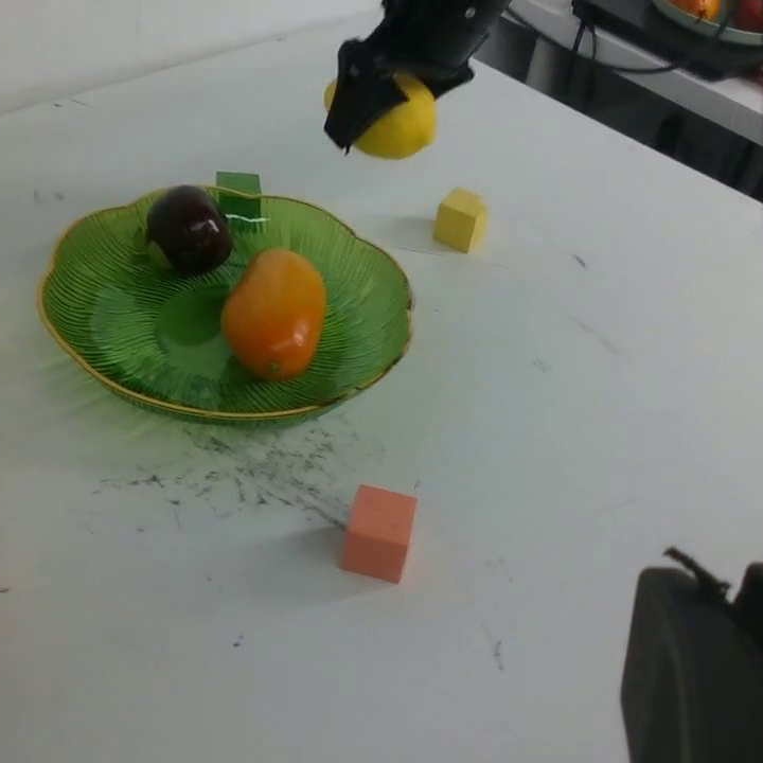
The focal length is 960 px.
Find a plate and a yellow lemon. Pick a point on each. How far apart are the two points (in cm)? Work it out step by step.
Plate: pixel (129, 314), depth ≈ 64.9 cm
Yellow lemon: pixel (397, 136), depth ≈ 64.9 cm
Offset across the image ≈ 21.8 cm
Depth offset = 64.9 − 64.9 = 0.0 cm
Total distance = √(offset across the image² + depth offset²) = √(21.8² + 0.0²) = 21.8 cm
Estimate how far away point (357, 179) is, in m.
0.84
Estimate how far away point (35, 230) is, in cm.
72.2
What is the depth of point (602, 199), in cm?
87.0
